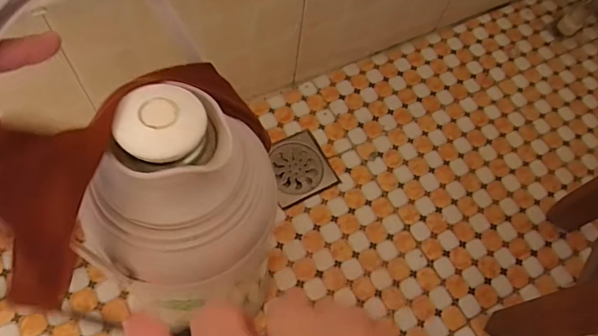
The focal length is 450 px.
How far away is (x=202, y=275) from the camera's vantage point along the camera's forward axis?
0.320 meters

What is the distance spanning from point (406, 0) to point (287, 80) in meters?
0.220

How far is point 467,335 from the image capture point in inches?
23.54

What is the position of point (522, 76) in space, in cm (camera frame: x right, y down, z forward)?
(39.3, -16.1, 79.0)

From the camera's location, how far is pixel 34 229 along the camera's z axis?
222 mm

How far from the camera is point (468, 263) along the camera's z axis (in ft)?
2.098

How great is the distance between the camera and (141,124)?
258mm

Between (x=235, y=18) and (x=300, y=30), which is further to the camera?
(x=300, y=30)

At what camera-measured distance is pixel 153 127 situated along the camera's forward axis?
0.259 meters

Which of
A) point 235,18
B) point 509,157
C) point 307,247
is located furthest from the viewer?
point 509,157

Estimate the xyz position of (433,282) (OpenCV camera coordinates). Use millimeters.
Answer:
(187, 159, 625)

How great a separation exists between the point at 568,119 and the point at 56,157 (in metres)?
0.785

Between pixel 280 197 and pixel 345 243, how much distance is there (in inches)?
4.58

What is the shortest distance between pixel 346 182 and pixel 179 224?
41.7 cm

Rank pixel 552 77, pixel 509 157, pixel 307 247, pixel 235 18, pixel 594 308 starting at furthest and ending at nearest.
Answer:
1. pixel 552 77
2. pixel 509 157
3. pixel 307 247
4. pixel 235 18
5. pixel 594 308

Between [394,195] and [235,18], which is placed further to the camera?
[394,195]

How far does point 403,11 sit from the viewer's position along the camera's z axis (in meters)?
0.714

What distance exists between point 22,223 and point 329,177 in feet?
1.639

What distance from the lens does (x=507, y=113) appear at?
2.470 ft

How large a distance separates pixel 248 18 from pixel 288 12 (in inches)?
2.38

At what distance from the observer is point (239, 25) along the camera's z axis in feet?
1.879

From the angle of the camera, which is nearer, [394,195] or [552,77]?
[394,195]

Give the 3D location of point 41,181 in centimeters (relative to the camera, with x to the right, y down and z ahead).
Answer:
(-12.8, 0.7, 22.3)
